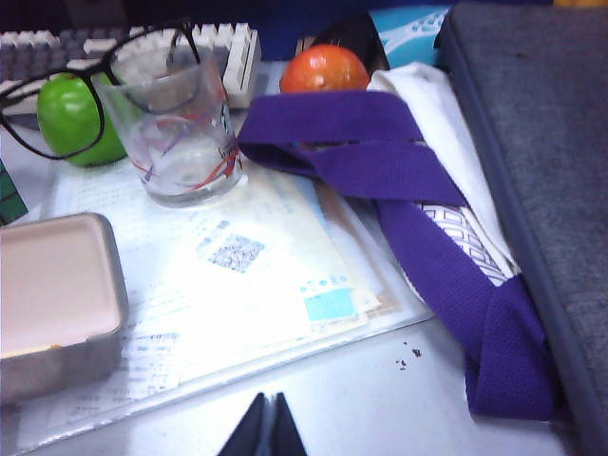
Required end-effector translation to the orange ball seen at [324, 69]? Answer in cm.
Right 1.5 centimetres; up 0.7 centimetres; forward 30.3 centimetres.
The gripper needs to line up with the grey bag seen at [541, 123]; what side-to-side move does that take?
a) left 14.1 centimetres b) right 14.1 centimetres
b)
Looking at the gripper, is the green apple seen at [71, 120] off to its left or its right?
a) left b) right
a)
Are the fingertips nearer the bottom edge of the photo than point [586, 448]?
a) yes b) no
b)
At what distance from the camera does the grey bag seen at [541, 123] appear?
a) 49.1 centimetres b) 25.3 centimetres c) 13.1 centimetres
b)
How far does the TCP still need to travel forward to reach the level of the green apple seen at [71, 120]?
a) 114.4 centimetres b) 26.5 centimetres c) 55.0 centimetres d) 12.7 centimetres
b)
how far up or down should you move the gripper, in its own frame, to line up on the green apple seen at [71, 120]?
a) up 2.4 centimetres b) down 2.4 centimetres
b)
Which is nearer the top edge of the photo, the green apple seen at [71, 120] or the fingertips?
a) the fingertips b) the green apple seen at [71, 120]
b)
